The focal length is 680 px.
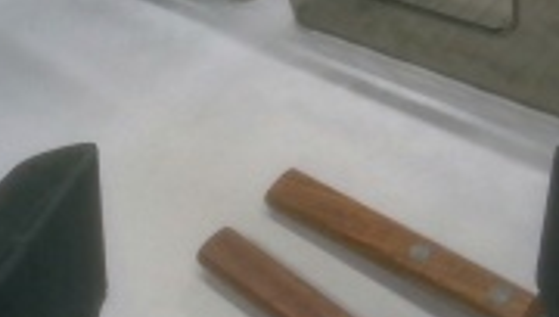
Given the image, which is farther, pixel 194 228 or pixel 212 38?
pixel 212 38

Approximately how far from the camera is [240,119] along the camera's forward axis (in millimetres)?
283

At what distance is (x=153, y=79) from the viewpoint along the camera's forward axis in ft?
1.03

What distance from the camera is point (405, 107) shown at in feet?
0.88

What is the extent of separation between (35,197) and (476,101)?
21.1cm

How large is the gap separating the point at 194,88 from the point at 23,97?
9.1cm

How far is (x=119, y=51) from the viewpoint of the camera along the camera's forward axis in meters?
0.34

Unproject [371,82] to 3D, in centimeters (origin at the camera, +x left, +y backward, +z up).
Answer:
(-3.8, -28.2, 3.2)

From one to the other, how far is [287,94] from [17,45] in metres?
0.17

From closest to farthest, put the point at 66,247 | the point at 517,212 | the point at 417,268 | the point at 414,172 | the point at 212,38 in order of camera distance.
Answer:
the point at 66,247 → the point at 417,268 → the point at 517,212 → the point at 414,172 → the point at 212,38

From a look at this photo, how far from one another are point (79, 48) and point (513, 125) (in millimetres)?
219

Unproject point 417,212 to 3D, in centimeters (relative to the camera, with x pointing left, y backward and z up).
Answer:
(-4.7, -23.1, -1.8)

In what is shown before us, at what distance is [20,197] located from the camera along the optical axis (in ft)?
0.27

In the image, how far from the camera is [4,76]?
1.130 ft

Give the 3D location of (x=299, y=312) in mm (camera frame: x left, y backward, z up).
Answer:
(-6, -203, -46)

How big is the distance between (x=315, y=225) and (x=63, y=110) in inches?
5.88

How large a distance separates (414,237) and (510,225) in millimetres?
34

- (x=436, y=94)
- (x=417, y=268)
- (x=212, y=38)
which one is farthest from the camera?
(x=212, y=38)

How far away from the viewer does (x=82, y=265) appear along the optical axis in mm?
88

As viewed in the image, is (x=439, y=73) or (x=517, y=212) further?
(x=439, y=73)

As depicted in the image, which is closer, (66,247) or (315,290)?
(66,247)

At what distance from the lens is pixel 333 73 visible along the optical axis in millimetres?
291

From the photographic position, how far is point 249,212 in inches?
9.74
